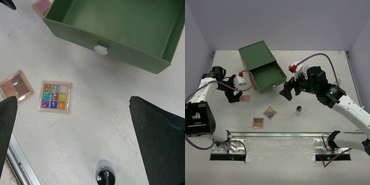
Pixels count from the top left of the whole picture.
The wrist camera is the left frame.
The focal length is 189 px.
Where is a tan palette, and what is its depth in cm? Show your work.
Location: (15, 86)
Endpoints: (3, 96), (28, 80)
Span in the image = √((28 - 3)² + (96 - 80)²) = 30 px
Actual span ≈ 7.0 cm
Distance from the camera = focal length × actual span / span in the image = 189 × 7.0 / 30 = 44.1 cm
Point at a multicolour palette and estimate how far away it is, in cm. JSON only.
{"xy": [55, 96], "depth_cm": 43.3}
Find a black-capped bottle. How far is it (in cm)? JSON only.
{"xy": [105, 175], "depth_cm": 29.5}
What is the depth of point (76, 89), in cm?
43.6
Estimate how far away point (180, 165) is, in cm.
7.9
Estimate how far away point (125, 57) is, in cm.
27.1
